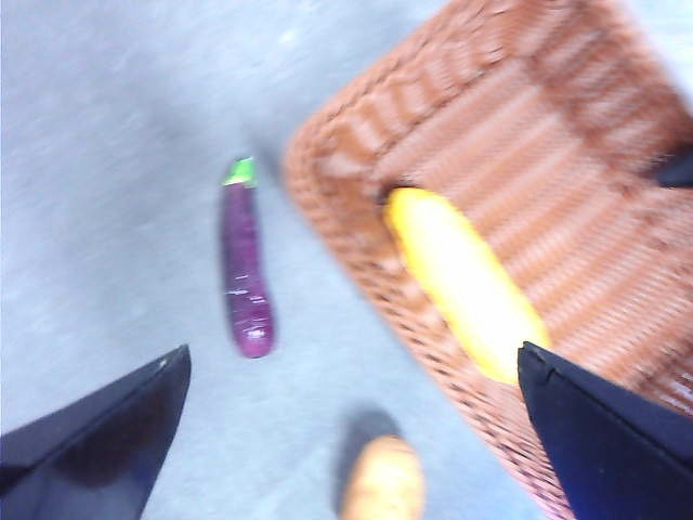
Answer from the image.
the eggplant approach depth from the gripper tips ... 23.9 centimetres.
distance camera to the basket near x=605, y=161 ... 37.4 centimetres.
lateral correction for the basket ... Right.
gap fingertips the potato ... 26.3 centimetres.
TCP vertical move in camera frame for the basket ... Up.
the eggplant horizontal side vs hand ... Left.
